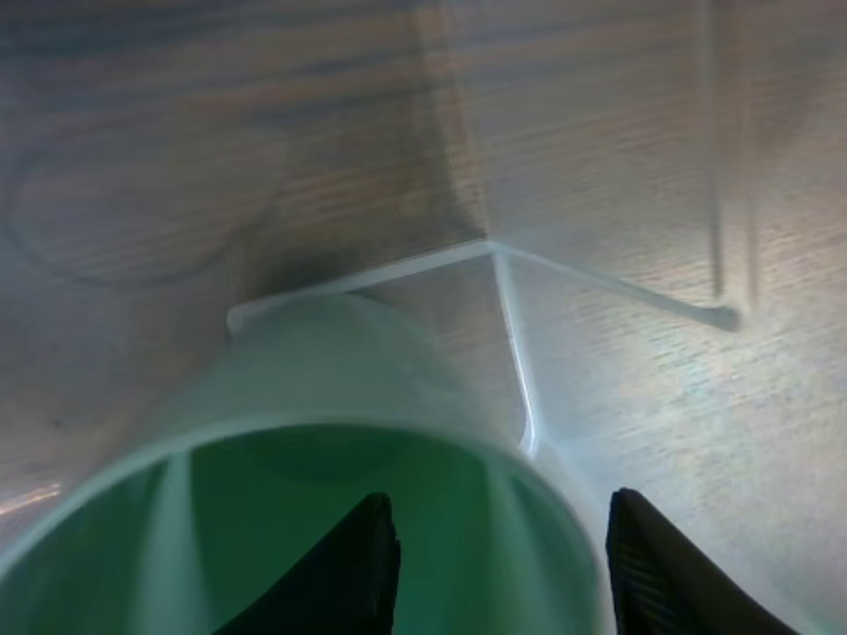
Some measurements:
- To get my fingers lined up with the green cup, which way and how far do I move sideways?
- Left 73 mm
- how far forward must the claw go to be level with the green cup
- Around 21 mm
